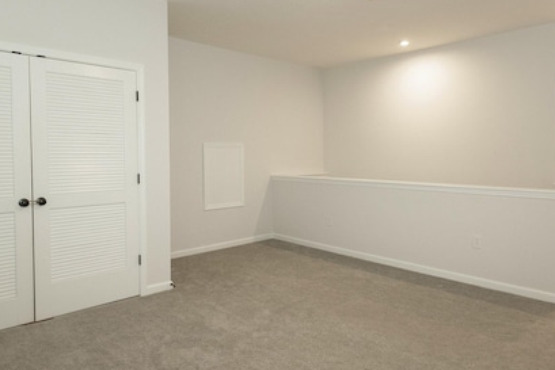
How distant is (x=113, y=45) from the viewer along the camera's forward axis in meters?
3.44

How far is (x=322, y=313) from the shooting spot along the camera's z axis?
10.7ft

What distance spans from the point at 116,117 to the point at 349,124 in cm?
396

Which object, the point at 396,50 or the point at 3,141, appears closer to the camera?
the point at 3,141

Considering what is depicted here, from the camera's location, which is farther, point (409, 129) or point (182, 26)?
point (409, 129)

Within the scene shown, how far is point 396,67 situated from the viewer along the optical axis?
226 inches

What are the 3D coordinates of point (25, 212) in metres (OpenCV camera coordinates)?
(-1.93, 0.20, 3.12)

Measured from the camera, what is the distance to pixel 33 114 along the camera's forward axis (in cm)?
310

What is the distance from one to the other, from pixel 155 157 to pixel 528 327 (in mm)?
3396

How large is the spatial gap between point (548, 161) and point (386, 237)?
200 cm

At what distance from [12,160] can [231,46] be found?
125 inches

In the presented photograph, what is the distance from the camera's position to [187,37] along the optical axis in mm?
4929

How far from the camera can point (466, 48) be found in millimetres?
4974

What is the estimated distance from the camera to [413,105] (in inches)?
220

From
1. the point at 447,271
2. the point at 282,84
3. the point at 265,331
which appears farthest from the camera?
the point at 282,84

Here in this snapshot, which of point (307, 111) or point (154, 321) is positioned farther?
point (307, 111)

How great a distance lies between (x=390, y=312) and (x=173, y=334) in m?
1.71

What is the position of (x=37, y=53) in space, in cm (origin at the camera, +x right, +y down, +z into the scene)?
(-185, -102, 308)

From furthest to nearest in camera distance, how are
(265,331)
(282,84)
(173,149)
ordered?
(282,84) > (173,149) > (265,331)

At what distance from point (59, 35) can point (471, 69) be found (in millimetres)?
4603

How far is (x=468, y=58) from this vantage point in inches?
195

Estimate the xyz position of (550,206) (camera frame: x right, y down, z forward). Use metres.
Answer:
(2.35, 0.18, 3.34)

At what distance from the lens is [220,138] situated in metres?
5.48
